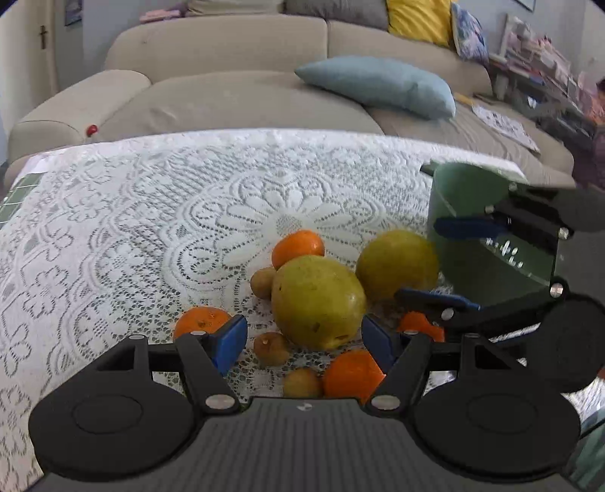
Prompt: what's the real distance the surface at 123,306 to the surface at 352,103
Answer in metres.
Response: 0.718 m

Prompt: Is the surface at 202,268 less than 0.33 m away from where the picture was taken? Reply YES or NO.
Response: YES

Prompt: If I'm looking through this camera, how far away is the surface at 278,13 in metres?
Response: 0.893 m

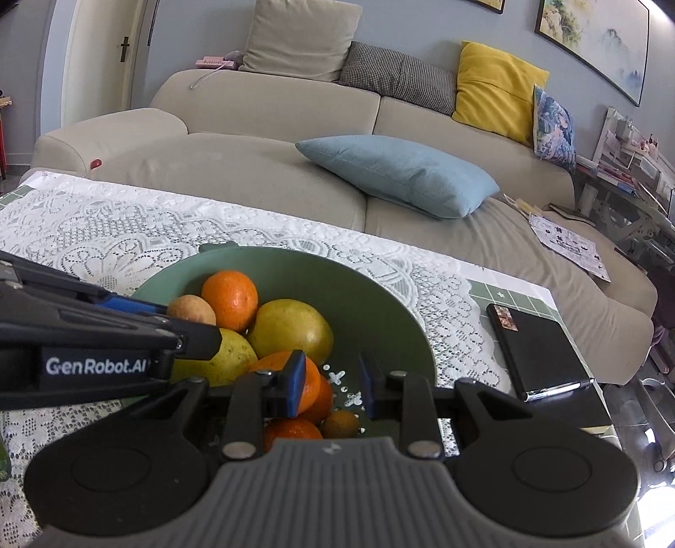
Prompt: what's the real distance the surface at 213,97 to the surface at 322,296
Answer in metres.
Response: 1.215 m

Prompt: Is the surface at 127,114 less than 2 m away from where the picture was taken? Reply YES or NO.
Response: YES

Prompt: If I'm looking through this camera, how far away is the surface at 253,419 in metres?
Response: 0.068 m

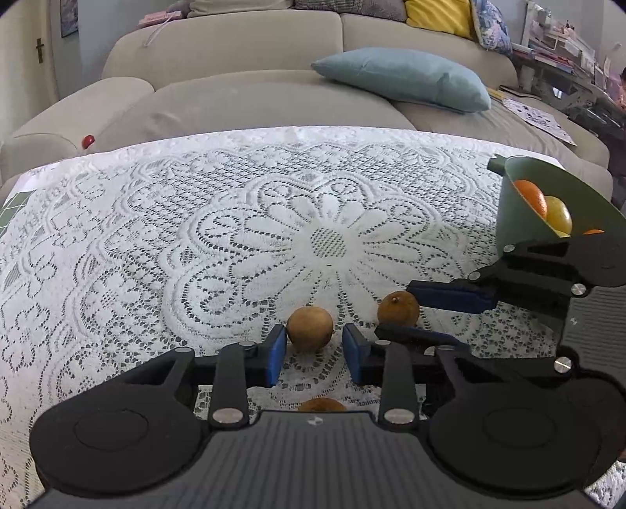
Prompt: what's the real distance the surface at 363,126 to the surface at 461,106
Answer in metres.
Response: 0.311 m

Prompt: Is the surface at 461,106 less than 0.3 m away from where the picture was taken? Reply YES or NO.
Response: NO

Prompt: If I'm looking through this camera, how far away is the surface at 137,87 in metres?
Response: 0.749 m

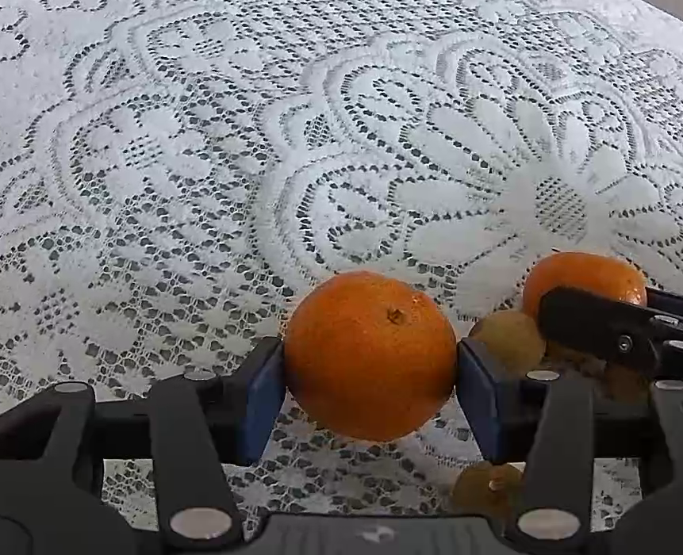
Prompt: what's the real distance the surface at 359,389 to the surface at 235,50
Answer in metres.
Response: 0.190 m

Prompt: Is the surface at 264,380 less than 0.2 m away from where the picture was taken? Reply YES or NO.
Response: YES

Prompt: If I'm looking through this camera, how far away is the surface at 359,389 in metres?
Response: 0.135 m

